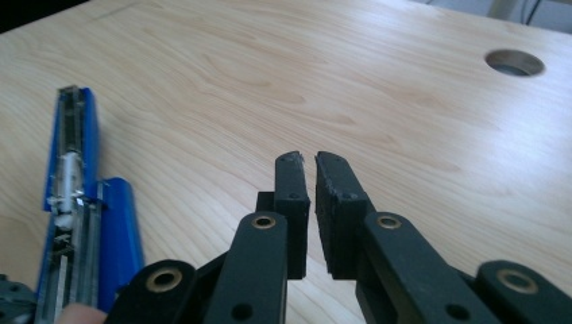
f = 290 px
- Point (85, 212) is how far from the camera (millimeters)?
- I'd say 168 millimeters.
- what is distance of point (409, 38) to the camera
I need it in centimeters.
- Roughly 32.3 centimeters.
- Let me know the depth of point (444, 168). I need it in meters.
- The depth is 0.206 meters.
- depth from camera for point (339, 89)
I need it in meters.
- It's about 0.271 meters away.
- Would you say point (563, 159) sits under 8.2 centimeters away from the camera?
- No.
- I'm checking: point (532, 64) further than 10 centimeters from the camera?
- Yes.
